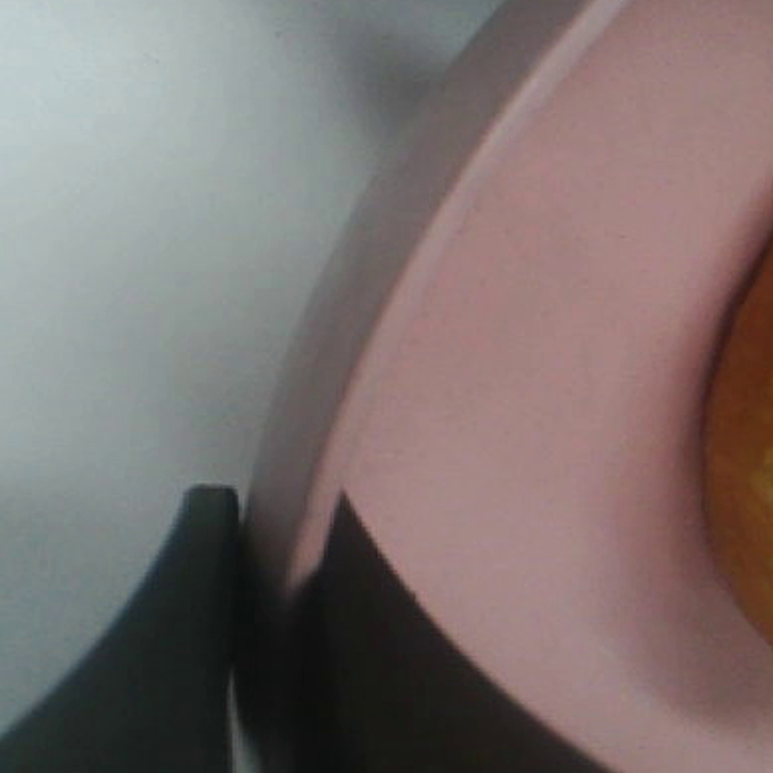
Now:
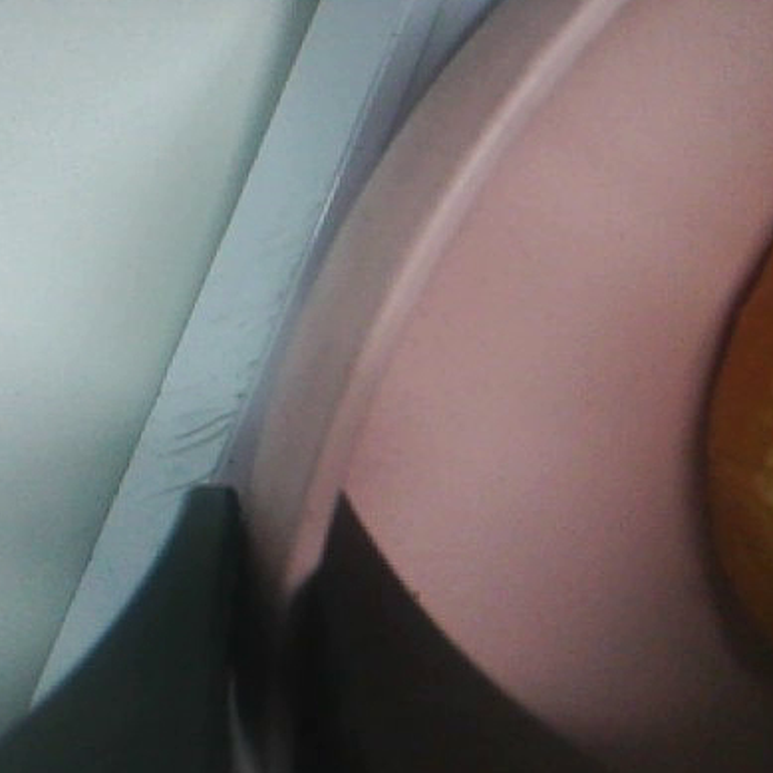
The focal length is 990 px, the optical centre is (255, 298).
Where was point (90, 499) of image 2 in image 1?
hidden
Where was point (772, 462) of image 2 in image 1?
moved
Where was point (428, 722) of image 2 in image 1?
on the gripper
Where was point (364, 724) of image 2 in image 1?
on the gripper
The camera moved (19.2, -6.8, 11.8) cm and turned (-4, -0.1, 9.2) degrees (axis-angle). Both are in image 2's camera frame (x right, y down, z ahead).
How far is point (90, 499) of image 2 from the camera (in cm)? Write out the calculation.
Match in image 1: hidden, so can't triangulate
Depth by eye ≈ 21.7 cm
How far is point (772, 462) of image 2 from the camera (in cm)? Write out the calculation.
Match in image 1: it moved, so can't triangulate
Depth by eye ≈ 13.3 cm
